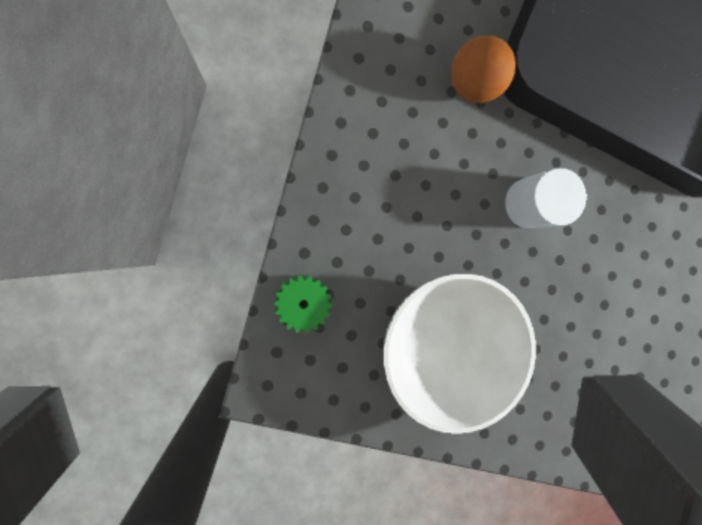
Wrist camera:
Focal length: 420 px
Quick one: depth of the ball at pixel (x=483, y=69)?
Options: 21.5 inches | 10.6 inches | 15.1 inches | 7.5 inches
10.6 inches
Which of these two is further from the camera: the spot at (x=185, y=378), the cylinder at pixel (x=545, y=199)?
Options: the spot at (x=185, y=378) | the cylinder at pixel (x=545, y=199)
the spot at (x=185, y=378)
What is the depth value of the bowl at pixel (x=459, y=352)?
Options: 7.1 inches | 12.2 inches
12.2 inches
What distance separates the tray at pixel (x=637, y=70) from the camera?
Options: 22.4 inches | 12.9 inches | 7.4 inches
12.9 inches
Need depth of the gear at pixel (x=308, y=310) from the camera.
Options: 16.6 inches | 11.1 inches
11.1 inches
Give the depth of the spot at (x=12, y=193) relative to the camera.
Options: 94.9 inches | 56.9 inches | 34.2 inches | 20.5 inches
20.5 inches
